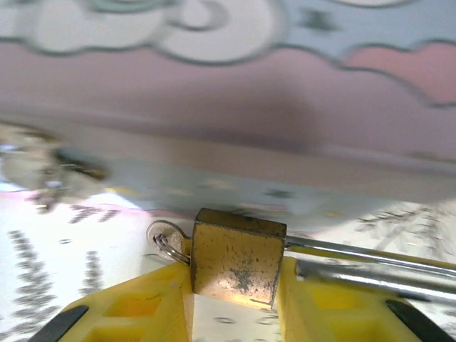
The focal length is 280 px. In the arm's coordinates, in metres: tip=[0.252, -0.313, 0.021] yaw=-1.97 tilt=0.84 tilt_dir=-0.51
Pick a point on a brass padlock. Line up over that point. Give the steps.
Brass padlock: pixel (237, 255)
Spot straight below the gripper: (235, 273)
Error right in the picture ≈ -0.002 m
Error up in the picture ≈ 0.005 m
Picture right, in the arm's axes = (cos(yaw), sin(yaw)) = (cos(-1.97), sin(-1.97)) = (-0.389, -0.921)
Picture up, in the arm's axes = (-sin(yaw), cos(yaw)) = (0.921, -0.389)
Move = error right * picture right + error up * picture up = -0.002 * (-0.389, -0.921) + 0.005 * (0.921, -0.389) = (0.005, 0.000) m
Goal = tip + move = (0.252, -0.313) + (0.005, 0.000) = (0.257, -0.313) m
Distance to move = sqrt(0.005^2 + 0.000^2) = 0.005 m
Lined up before moving (within 0.02 m)? 0.005 < 0.02, so yes
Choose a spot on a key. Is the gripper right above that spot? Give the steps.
Key: pixel (161, 234)
Spot straight below the gripper: (235, 273)
Error right in the picture ≈ -0.026 m
Error up in the picture ≈ 0.014 m
Picture right, in the arm's axes = (cos(yaw), sin(yaw)) = (cos(-1.97), sin(-1.97)) = (-0.389, -0.921)
Picture up, in the arm's axes = (-sin(yaw), cos(yaw)) = (0.921, -0.389)
Move = error right * picture right + error up * picture up = -0.026 * (-0.389, -0.921) + 0.014 * (0.921, -0.389) = (0.023, 0.018) m
Goal = tip + move = (0.252, -0.313) + (0.023, 0.018) = (0.275, -0.295) m
Distance to move = sqrt(0.023^2 + 0.018^2) = 0.029 m
Lined up (within 0.02 m)? 0.029 >= 0.02, so no
